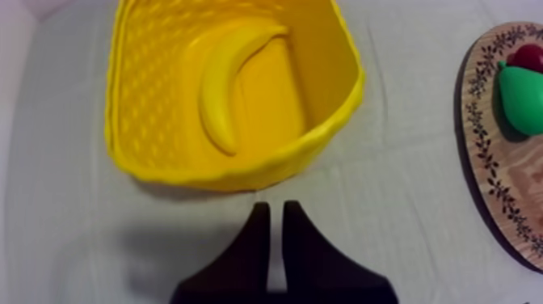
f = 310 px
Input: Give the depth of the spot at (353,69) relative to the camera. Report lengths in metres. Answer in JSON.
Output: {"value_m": 0.204}
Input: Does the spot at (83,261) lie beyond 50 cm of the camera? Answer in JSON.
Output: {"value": false}
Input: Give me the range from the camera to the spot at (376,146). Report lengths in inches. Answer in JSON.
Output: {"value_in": 11.8}
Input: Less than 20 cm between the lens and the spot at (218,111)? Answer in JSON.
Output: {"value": false}
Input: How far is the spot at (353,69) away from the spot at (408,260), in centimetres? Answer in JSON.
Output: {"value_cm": 18.2}
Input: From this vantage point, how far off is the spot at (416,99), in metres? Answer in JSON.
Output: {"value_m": 0.308}
